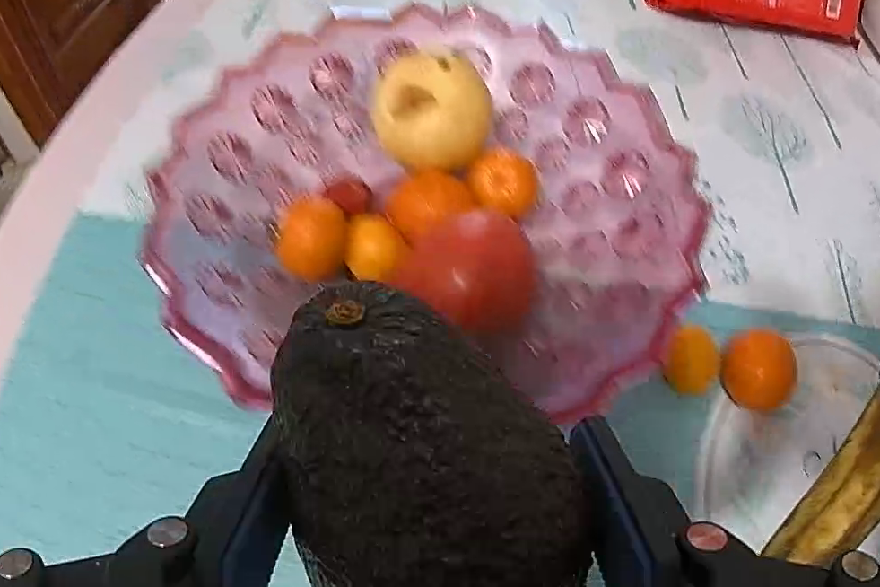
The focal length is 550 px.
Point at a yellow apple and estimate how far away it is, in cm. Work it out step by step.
Position in the image: (431, 106)
Opposite edges: (371, 110), (492, 110)
Size in pixels = 492 − 371 = 121 px
Physical size ≈ 6.7 cm
Depth = focal length × physical size / size in pixels = 550 × 6.7 / 121 = 30.5 cm
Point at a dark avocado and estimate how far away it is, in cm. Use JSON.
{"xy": [440, 507], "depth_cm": 7.8}
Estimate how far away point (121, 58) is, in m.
0.41
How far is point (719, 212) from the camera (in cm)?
33.5
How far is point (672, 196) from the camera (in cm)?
25.9
